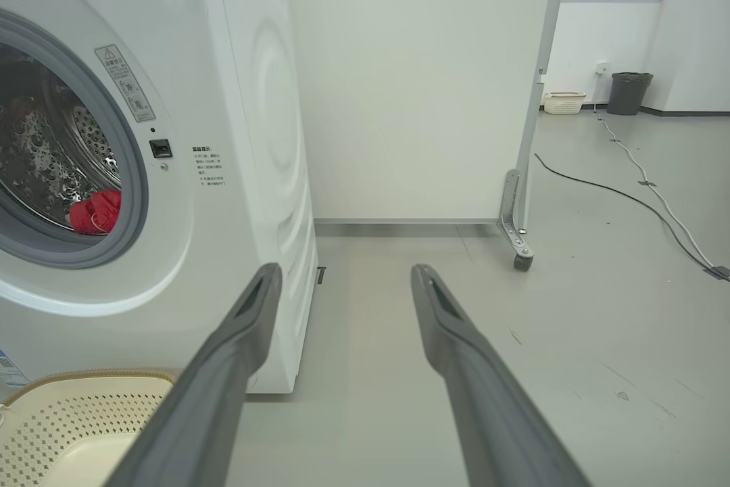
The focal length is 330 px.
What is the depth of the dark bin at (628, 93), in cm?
217.0
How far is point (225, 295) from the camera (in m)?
0.46
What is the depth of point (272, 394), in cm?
60.1
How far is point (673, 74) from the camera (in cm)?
212.1
